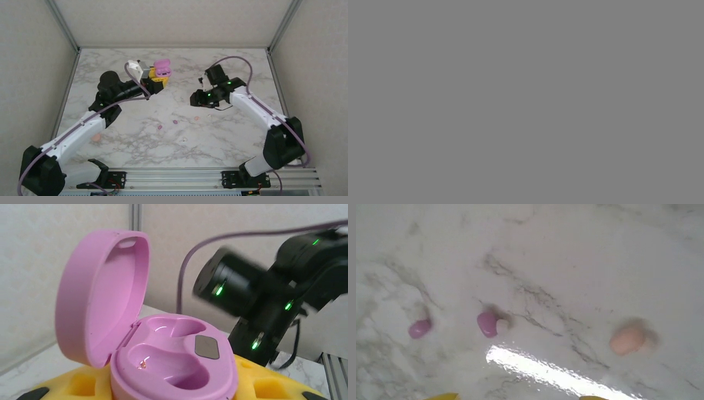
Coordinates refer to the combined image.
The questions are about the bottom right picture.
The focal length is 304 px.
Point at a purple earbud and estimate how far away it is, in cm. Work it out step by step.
Position in the image: (419, 329)
Endpoints: (409, 335), (430, 321)
Span in pixels = √((430 - 409)² + (335 - 321)²) = 25 px
Physical span ≈ 2.3 cm
Distance = focal length · physical span / span in pixels = 304 · 2.3 / 25 = 28.0 cm
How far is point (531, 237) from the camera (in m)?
0.223
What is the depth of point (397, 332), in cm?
30.6
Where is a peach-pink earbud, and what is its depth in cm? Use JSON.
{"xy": [627, 340], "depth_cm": 19.0}
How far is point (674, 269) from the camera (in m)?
0.183
